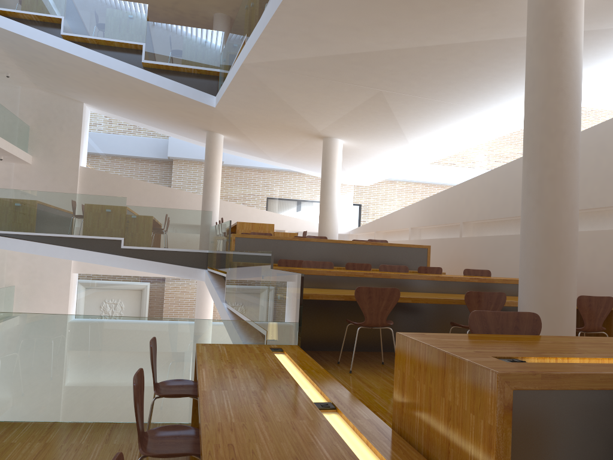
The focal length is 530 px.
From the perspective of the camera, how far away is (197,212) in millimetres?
10297

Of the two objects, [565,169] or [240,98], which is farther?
[240,98]

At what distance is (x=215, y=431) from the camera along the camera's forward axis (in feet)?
6.55

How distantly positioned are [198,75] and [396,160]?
476 cm

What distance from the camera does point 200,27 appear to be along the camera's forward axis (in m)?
14.1

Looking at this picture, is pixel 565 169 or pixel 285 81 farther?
pixel 285 81

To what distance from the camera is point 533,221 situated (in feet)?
13.7

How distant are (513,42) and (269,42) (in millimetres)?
2778

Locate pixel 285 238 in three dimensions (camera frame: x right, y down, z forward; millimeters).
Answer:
(-322, 123, 8055)

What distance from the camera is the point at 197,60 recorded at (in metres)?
10.4

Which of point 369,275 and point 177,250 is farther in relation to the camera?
point 177,250

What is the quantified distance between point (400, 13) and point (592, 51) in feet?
7.29

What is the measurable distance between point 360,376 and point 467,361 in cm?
259

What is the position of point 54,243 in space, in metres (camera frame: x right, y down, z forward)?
(-4.73, 0.25, 9.98)

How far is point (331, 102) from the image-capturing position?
869 cm

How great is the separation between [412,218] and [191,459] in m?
8.63

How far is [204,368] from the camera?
3081 millimetres

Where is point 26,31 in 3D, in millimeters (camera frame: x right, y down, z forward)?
(-5161, -3659, 9790)

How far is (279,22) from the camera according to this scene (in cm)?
573

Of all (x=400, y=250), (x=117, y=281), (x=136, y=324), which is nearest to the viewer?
(x=136, y=324)

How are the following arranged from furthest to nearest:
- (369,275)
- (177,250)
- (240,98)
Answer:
(177,250) → (240,98) → (369,275)

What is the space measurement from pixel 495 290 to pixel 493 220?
2.99 m

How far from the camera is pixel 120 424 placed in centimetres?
383
